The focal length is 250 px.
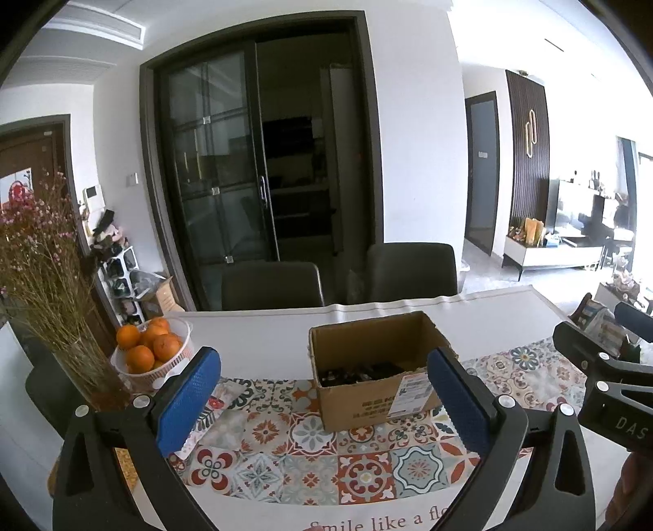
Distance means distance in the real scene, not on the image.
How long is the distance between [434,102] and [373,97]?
39.5cm

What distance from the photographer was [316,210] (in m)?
3.374

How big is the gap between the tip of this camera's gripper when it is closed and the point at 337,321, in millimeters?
617

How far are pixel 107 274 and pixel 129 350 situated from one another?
150.9cm

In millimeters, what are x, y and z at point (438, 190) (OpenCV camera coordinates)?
(736, -559, 1432)

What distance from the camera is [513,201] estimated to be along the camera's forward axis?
213.6 cm

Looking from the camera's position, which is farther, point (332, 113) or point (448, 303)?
point (332, 113)

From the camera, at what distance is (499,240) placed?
2522 mm

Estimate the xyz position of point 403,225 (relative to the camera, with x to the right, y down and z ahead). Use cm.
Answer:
(51.0, -33.8, 154.0)

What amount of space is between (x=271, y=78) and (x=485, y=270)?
3.666m

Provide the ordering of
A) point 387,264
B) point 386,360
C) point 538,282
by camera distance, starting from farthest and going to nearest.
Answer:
1. point 538,282
2. point 387,264
3. point 386,360

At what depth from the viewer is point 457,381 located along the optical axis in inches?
3.26

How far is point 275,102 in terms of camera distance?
2.730m

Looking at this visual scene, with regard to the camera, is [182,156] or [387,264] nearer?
[387,264]

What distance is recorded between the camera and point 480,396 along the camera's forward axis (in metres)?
0.070

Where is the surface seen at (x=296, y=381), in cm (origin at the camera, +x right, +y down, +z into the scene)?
(-6.3, 23.8, 54.1)

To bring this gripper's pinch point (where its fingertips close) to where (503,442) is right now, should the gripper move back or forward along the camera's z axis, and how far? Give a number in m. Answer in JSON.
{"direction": "back", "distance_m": 0.083}

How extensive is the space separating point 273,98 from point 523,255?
11.807 feet

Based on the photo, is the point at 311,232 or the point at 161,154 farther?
the point at 311,232

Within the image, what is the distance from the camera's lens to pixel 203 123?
1306mm

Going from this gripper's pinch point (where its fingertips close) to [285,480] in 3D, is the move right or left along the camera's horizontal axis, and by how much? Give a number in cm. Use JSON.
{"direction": "left", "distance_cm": 6.5}

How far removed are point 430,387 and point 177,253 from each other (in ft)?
6.230

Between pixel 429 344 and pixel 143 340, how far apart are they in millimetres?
699

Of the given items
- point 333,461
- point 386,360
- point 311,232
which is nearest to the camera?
point 333,461

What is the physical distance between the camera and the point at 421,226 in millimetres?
1544

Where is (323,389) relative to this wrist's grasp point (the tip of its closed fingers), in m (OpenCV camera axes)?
(0.000, 0.127, 0.212)

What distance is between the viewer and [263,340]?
2.239 ft
